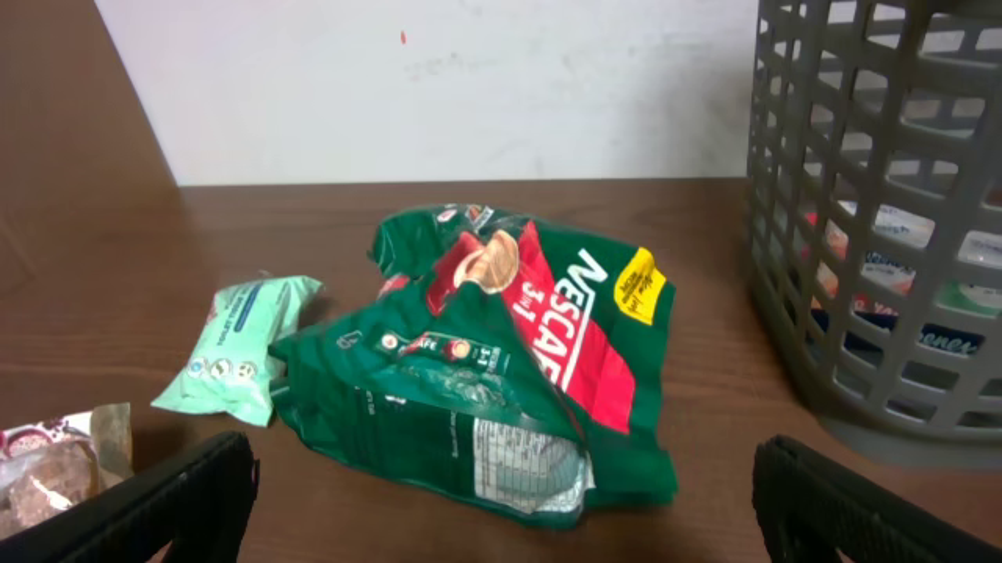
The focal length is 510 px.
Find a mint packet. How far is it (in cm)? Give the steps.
Location: (221, 383)
Endpoints: (210, 413), (262, 281)
Apparent size = √((262 − 210)² + (413 − 281)²) = 142 px
Real size ≈ 9.8 cm
Distance from the camera = focal length × real size ÷ apparent size = 510 × 9.8 ÷ 142 = 35.2 cm
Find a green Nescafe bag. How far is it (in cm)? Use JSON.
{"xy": [475, 390], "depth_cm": 23.3}
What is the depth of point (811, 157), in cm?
27.5
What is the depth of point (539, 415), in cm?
22.8
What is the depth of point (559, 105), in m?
0.569
